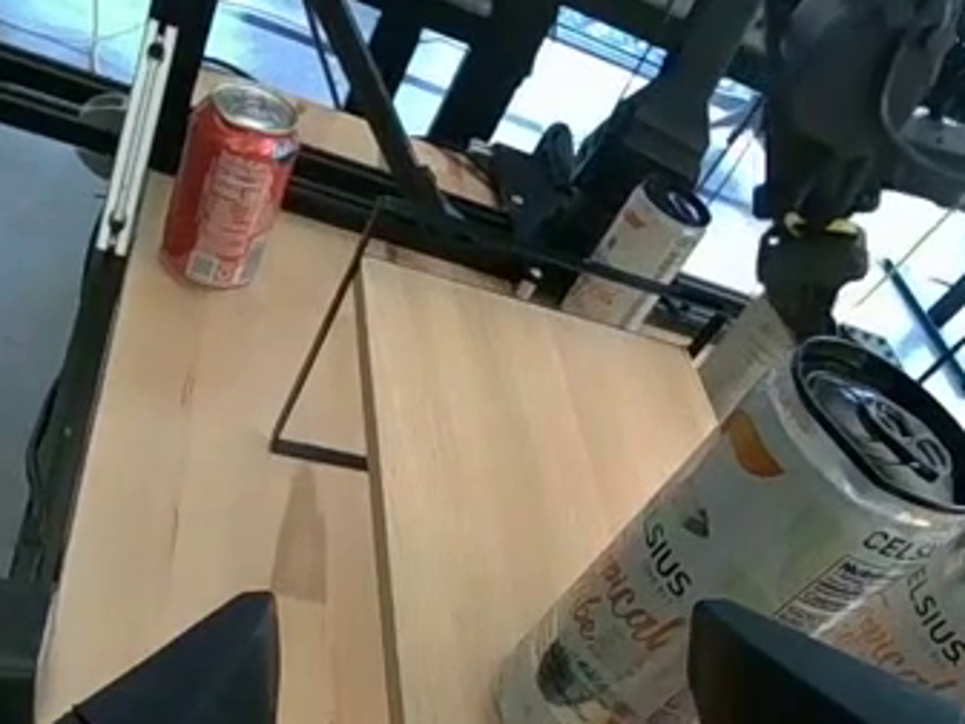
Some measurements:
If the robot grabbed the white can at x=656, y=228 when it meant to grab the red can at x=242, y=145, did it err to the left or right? right
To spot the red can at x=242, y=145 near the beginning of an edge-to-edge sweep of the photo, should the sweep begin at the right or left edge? left
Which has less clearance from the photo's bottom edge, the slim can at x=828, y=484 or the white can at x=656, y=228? the slim can
